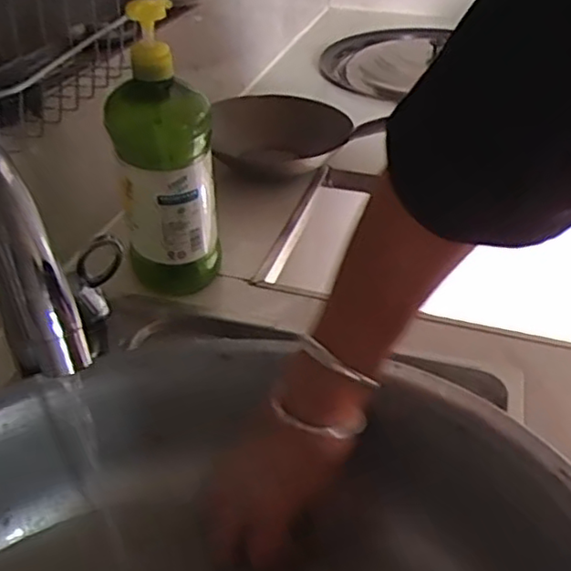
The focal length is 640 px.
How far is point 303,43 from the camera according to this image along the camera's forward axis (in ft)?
4.567

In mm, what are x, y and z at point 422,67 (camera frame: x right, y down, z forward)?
(265, -422, 1229)

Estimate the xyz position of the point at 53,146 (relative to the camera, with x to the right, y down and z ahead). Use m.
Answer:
(-0.237, -0.142, 0.668)

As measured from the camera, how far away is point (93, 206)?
780 mm

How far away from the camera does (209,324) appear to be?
614 millimetres

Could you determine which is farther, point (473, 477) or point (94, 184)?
point (94, 184)

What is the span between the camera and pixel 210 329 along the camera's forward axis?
0.611m

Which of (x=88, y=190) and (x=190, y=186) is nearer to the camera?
(x=190, y=186)

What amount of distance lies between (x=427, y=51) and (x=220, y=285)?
31.42 inches

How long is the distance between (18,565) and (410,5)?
4.929 feet

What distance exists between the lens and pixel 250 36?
3.870 ft

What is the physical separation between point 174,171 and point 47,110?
4.77 inches

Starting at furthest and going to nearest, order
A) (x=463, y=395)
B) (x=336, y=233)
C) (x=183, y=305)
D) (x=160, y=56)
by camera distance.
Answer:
(x=336, y=233)
(x=183, y=305)
(x=160, y=56)
(x=463, y=395)

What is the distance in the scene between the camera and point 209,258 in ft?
2.149

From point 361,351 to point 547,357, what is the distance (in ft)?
0.929

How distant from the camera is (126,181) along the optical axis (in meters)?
0.578

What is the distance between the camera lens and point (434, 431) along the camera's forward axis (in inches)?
16.23

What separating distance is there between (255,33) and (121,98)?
2.346 ft

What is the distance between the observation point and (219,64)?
3.708ft

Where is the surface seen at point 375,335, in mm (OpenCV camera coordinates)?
(54, 30, 386)

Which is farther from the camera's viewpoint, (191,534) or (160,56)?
(160,56)

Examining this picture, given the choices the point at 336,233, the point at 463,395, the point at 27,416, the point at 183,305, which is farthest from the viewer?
the point at 336,233

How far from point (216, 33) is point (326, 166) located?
36.0 centimetres
